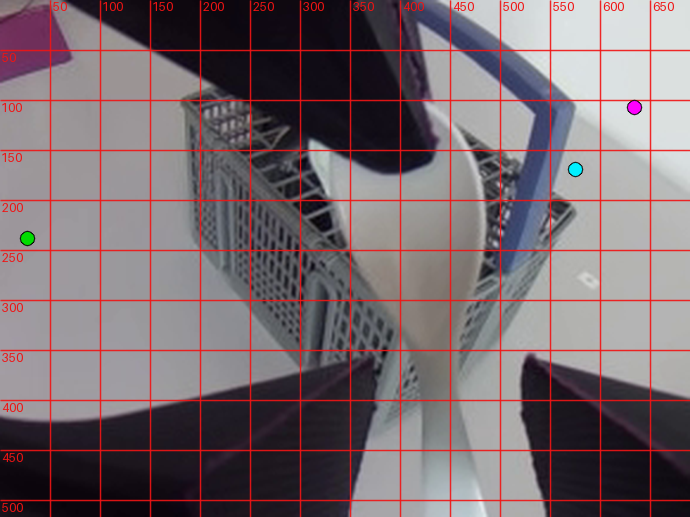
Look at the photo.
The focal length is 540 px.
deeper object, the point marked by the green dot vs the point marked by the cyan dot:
the point marked by the cyan dot
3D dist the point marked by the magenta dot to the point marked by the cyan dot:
14.9 centimeters
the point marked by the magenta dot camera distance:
60.1 centimeters
